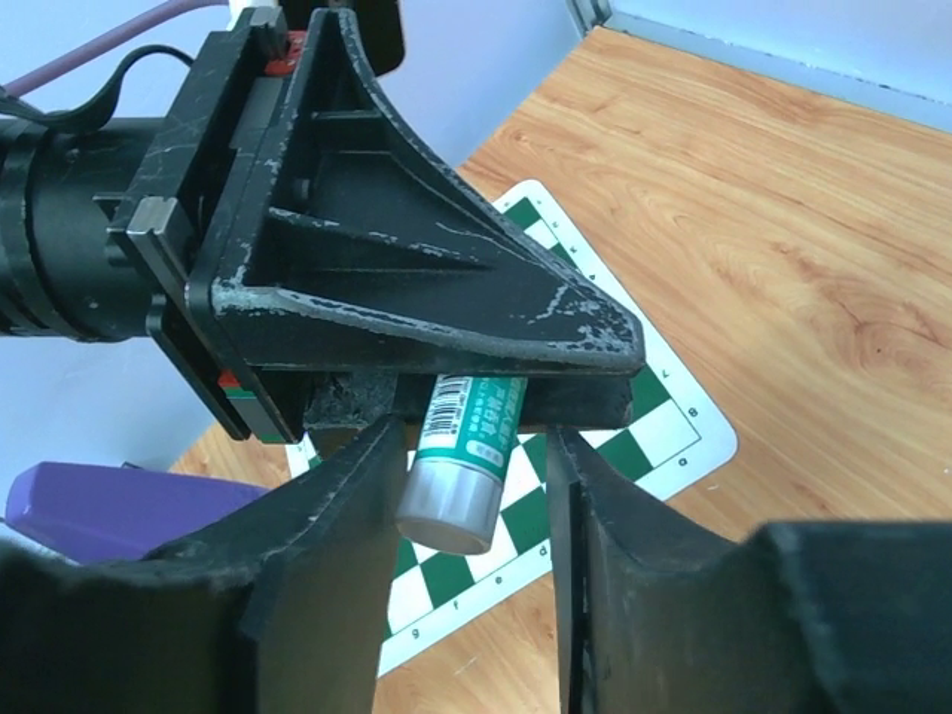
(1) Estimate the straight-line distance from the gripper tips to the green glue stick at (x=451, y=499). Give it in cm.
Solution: ~3.3 centimeters
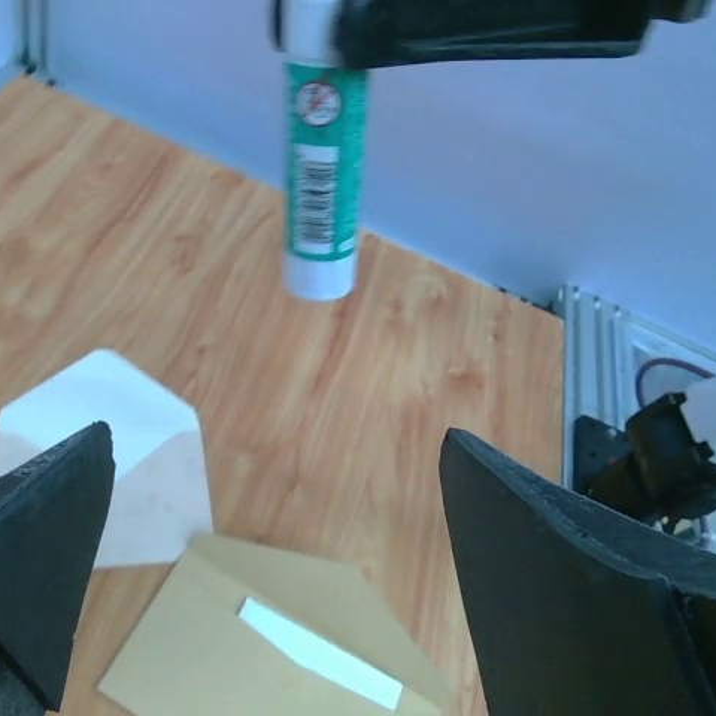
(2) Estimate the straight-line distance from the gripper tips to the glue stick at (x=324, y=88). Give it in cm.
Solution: ~7.8 centimeters
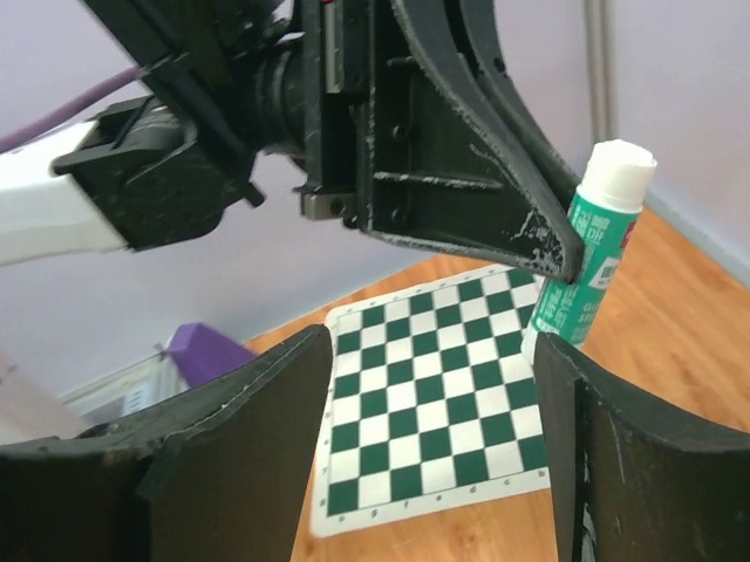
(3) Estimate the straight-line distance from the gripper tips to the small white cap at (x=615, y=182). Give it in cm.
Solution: ~6.8 centimeters
